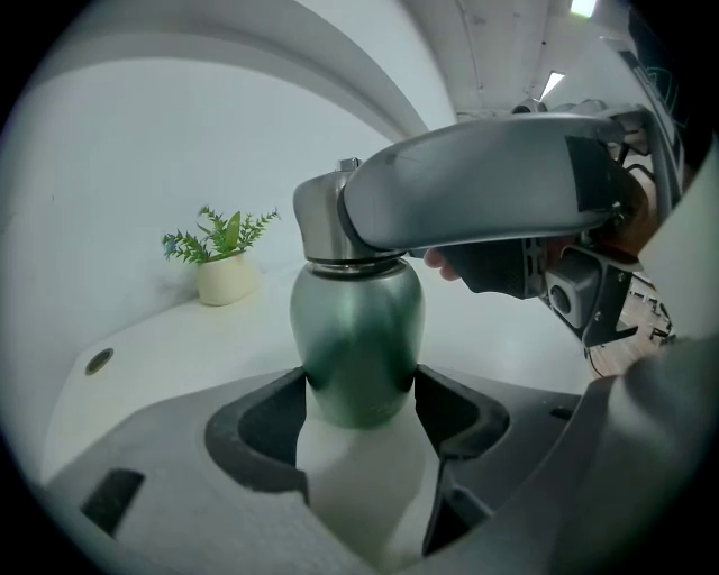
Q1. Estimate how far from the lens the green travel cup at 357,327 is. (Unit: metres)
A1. The depth is 0.059 metres.

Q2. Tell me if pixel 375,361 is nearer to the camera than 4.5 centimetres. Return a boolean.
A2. False

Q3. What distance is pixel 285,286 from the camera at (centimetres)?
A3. 32.2 centimetres, roughly.

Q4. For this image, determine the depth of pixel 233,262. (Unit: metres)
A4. About 0.254 metres from the camera.

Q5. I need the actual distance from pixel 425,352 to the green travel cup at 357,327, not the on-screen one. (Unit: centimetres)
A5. That's roughly 13.0 centimetres.

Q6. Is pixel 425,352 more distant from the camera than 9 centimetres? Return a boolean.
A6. True

